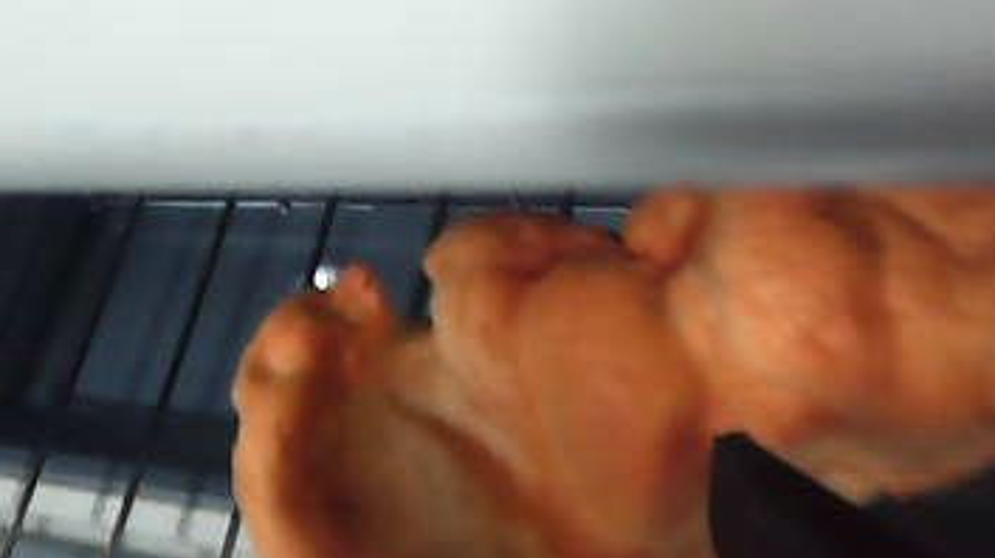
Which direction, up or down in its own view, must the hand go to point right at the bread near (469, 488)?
Needs to go down.
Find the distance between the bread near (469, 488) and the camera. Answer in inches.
About 5.9 in from the camera.
